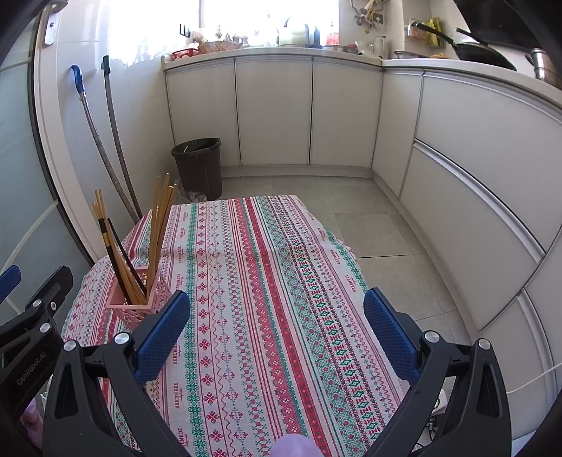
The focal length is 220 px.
The spot at 276,52 appears at a camera distance of 80.7 cm.
The distance between the lens and the spot at 106,174 is 56.2 cm.
In camera coordinates, the spot at 405,356 has a depth of 6.2 cm.
The front-to-back separation from the spot at 312,239 back to the spot at 149,189 is 43.1 cm.
